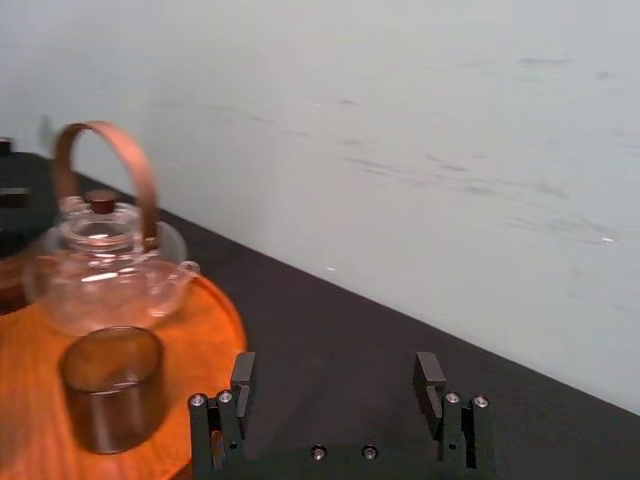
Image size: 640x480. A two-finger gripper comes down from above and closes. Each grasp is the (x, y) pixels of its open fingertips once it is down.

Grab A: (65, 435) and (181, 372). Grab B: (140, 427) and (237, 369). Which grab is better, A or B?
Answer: A

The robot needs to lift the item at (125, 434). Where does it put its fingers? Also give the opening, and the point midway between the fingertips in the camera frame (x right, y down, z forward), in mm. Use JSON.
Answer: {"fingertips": [[43, 402], [180, 368]], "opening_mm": 88, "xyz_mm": [-148, 100, 281]}

